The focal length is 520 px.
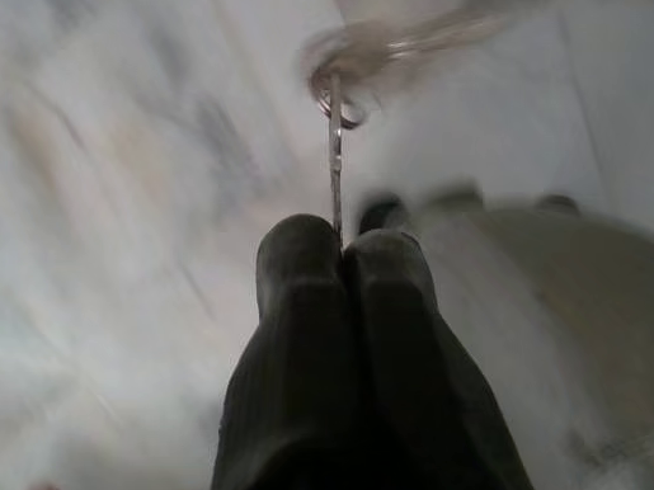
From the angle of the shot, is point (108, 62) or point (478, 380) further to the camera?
point (108, 62)

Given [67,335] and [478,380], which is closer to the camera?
[478,380]

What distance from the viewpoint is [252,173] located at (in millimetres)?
602

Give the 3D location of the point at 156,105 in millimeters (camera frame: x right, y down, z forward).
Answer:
(-197, -159, 582)

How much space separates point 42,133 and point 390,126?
0.405m

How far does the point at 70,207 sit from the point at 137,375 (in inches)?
8.89

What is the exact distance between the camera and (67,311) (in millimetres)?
629

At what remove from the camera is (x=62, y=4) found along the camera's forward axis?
0.555 m

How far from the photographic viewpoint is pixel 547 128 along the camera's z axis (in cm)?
61.8

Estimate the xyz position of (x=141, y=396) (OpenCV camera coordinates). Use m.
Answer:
(-0.240, 0.196, 0.657)

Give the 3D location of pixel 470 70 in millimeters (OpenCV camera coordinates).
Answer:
(163, -200, 596)

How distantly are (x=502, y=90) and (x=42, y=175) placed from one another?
21.58 inches

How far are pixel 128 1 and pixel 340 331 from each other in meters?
0.610

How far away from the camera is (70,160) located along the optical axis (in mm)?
591

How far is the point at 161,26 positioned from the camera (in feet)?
1.853

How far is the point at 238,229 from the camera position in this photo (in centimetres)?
61.5

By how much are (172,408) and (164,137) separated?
34.3 centimetres

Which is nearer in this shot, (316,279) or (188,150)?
(316,279)

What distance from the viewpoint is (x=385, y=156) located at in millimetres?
607

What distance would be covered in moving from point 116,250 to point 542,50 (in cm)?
55.5

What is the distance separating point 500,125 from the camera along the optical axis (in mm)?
612
